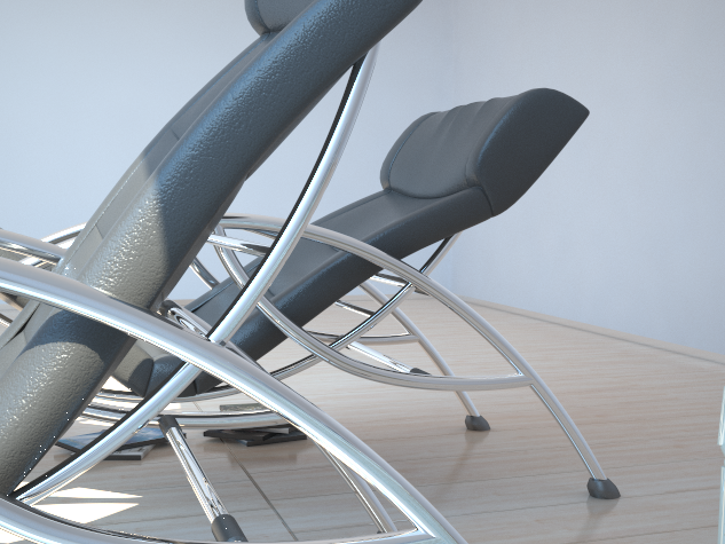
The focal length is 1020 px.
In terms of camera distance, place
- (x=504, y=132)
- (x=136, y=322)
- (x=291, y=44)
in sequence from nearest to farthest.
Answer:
(x=136, y=322) < (x=291, y=44) < (x=504, y=132)

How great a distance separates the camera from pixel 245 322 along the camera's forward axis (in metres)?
2.16

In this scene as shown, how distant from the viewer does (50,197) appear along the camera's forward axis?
661 centimetres

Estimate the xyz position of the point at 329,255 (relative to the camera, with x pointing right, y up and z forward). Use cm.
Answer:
(-8, 4, 252)

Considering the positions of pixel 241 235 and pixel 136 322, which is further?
pixel 241 235

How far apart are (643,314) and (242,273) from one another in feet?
10.9

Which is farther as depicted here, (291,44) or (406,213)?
(406,213)

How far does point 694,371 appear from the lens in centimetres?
416

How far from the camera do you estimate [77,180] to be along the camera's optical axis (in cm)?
665

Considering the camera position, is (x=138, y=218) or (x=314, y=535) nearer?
(x=138, y=218)

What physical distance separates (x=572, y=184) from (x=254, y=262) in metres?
3.28

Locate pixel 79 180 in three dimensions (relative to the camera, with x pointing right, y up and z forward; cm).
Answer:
(-180, 58, 666)

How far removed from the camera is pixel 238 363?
1101mm

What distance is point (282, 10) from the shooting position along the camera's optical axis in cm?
163

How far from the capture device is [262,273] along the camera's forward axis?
117 centimetres

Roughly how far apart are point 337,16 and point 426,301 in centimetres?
607

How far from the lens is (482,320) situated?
2.24 meters

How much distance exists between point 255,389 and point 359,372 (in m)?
1.07

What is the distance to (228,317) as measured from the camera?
1159 millimetres

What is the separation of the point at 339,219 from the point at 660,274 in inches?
101

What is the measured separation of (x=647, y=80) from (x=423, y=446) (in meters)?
2.77

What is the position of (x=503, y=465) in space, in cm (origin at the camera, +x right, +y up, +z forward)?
(37, -51, 266)

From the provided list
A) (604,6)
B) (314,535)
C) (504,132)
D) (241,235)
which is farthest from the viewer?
(241,235)
